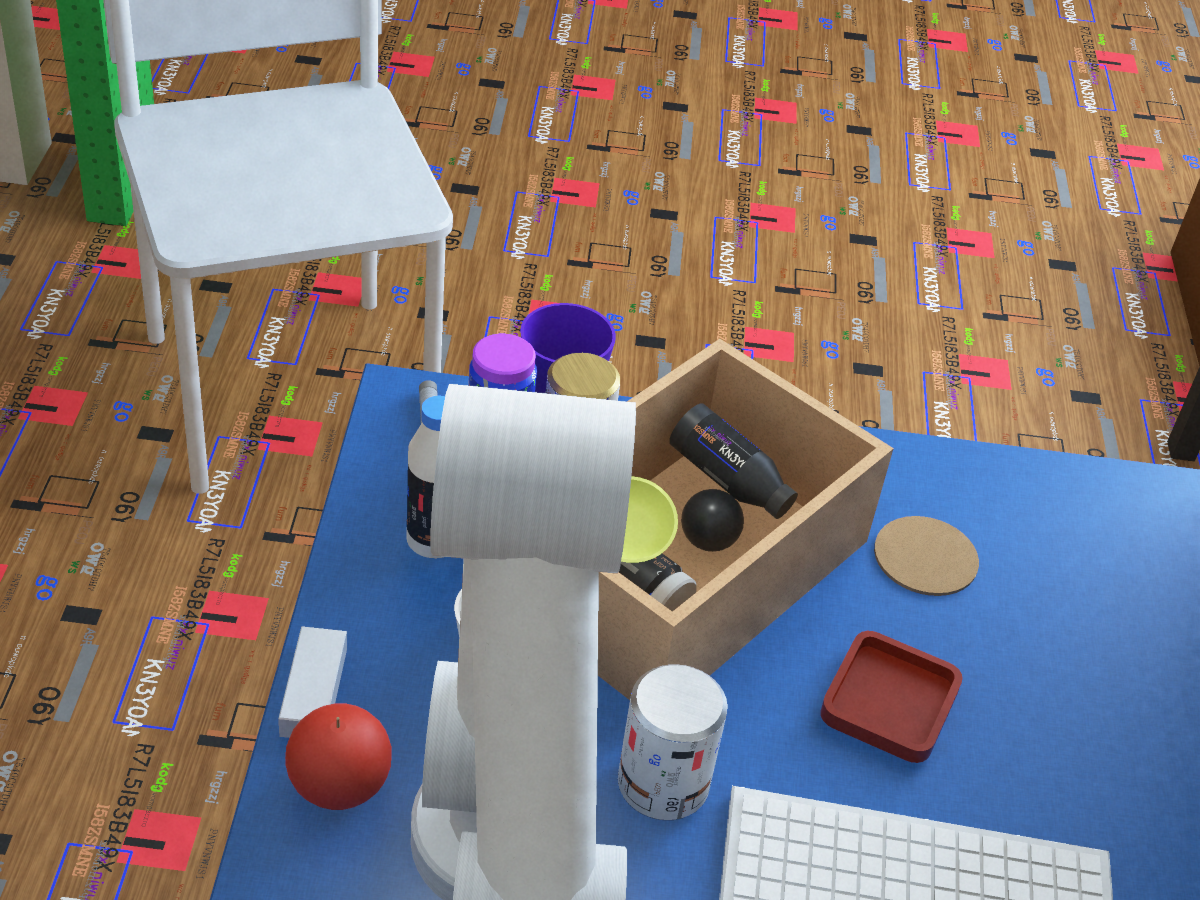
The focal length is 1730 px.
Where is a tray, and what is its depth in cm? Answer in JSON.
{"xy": [891, 696], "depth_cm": 147.2}
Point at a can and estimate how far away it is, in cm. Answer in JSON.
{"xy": [671, 741], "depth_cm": 128.9}
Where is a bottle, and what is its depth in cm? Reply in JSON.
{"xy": [731, 461], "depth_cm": 154.2}
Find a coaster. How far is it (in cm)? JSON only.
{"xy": [926, 555], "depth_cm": 159.6}
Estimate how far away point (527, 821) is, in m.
1.117
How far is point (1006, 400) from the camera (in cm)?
309.4
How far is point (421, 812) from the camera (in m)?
1.307
